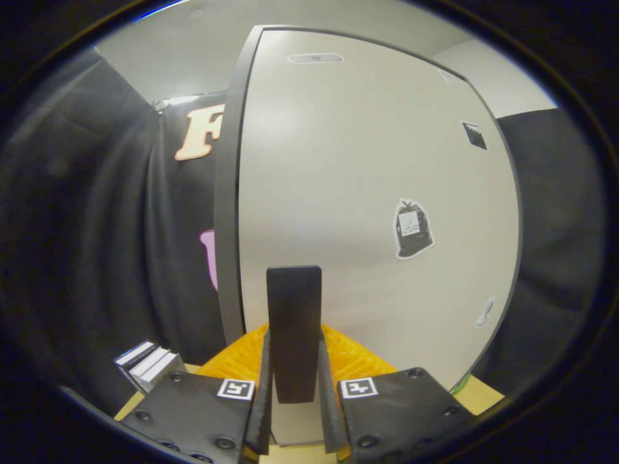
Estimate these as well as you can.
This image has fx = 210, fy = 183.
[request] The spot at [211, 175] is how far from the spot at [162, 106] (cm)? Format: JSON
[reply] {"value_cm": 59.9}
[request] what is distance between the spot at [127, 252] and the spot at [138, 164]
(Unit: cm) Format: JSON
[reply] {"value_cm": 38.0}
[request] How far from the camera would you say the spot at [120, 201] is (cm)? Format: JSON
[reply] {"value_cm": 49.6}
[request] The spot at [273, 278] closer than the spot at [211, 175]? Format: JSON
[reply] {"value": true}
[request] Estimate how far the spot at [273, 278] lies from the spot at [182, 129] in the physical scene. (Unit: cm) Format: JSON
[reply] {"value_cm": 84.3}
[request] Where along the depth axis is the spot at [138, 164], counting from the camera (cm)? Format: JSON
[reply] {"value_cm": 56.2}
[request] The spot at [182, 129] — depth (cm)? Format: JSON
[reply] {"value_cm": 61.8}
